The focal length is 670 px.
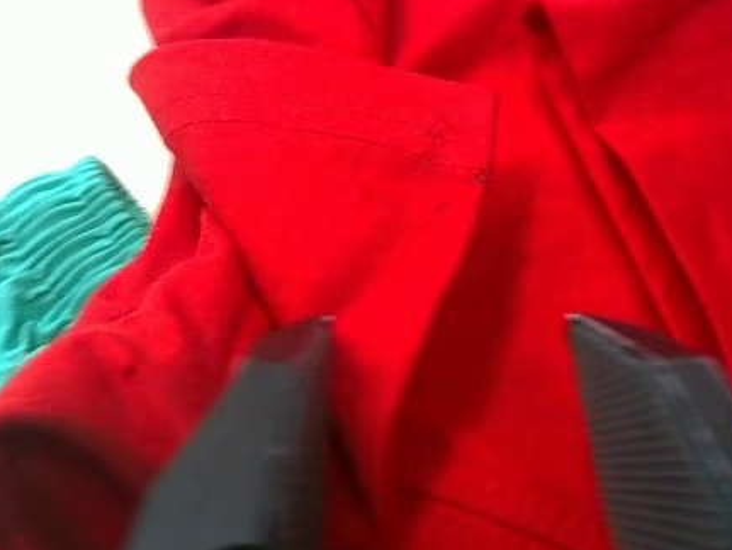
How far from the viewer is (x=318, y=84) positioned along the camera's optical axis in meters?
0.11

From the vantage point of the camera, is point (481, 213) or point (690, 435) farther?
point (481, 213)

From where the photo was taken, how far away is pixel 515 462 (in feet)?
0.32

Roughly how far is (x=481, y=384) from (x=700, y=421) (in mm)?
40

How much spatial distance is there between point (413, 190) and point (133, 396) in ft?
0.17

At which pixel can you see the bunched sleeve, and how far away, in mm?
(328, 182), 108 mm

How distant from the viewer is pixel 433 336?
0.343 ft

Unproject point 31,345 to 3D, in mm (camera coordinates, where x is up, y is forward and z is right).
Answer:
(-14, 134, -67)

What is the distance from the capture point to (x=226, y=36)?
5.03 inches

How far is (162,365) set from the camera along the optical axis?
3.64 inches

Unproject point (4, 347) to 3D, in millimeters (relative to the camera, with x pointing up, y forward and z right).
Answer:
(-14, 133, -72)

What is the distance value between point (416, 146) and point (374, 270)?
2.2 centimetres

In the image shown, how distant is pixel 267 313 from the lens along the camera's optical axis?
0.10 m

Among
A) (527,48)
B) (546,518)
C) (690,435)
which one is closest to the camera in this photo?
(690,435)

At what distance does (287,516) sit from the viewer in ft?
0.21

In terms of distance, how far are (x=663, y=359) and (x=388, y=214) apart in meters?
0.05

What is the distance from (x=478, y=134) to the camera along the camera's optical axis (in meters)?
0.11

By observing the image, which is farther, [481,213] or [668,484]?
[481,213]
